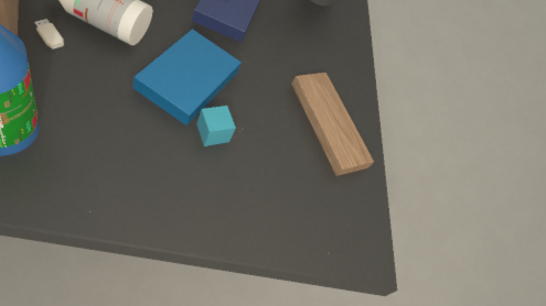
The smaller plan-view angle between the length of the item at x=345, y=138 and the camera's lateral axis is 68 degrees.
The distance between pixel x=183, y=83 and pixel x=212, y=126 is 6.8 cm.
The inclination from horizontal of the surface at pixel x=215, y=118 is 0 degrees.
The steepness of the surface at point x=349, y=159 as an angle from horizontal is 0 degrees.
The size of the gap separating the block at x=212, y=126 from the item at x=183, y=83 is 0.7 cm.
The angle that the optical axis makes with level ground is 54 degrees.
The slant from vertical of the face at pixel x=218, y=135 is 1 degree.
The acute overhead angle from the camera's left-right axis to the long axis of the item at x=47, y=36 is 49 degrees.
